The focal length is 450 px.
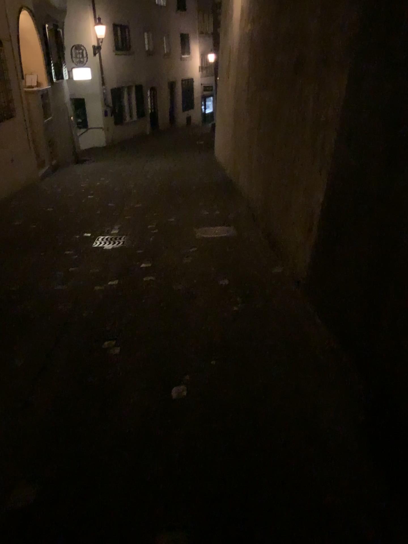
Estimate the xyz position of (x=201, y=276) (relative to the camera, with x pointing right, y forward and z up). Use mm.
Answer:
(-11, 3977, -90)

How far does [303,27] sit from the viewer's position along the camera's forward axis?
328 centimetres

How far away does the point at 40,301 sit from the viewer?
141 inches

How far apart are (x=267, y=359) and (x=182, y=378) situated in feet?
1.66

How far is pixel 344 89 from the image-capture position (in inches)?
92.9

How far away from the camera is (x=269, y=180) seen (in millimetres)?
4676

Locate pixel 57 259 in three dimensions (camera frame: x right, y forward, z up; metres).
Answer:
(-1.49, 4.60, 0.07)

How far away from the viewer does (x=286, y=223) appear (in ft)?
12.9

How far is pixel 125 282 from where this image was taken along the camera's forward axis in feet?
12.9

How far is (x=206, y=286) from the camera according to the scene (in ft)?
12.2

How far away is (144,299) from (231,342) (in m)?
1.00

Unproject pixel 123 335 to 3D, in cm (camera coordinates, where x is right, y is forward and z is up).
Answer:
(-53, 298, -46)

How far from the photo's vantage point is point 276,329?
2.92 m

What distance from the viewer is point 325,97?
9.15 ft
